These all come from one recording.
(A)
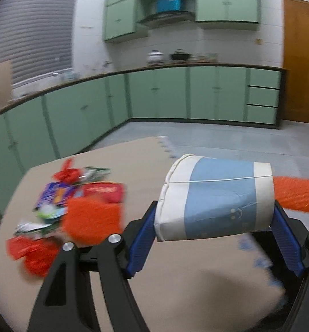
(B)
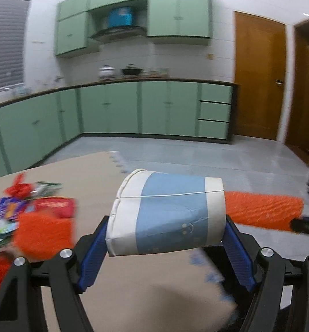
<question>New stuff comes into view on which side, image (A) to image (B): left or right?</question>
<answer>right</answer>
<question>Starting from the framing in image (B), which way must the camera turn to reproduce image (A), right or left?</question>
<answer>left</answer>
